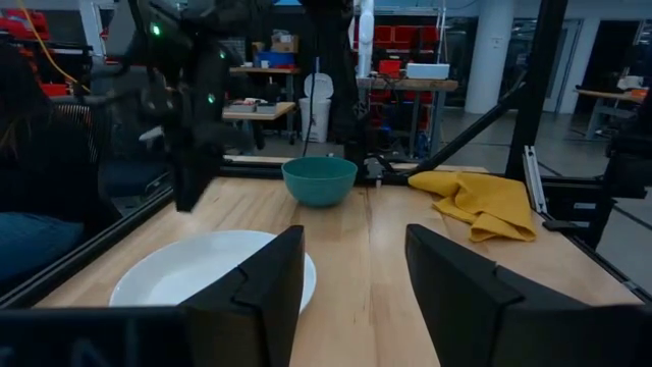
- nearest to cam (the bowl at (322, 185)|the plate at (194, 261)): The plate.
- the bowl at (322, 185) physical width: 13.2 cm.
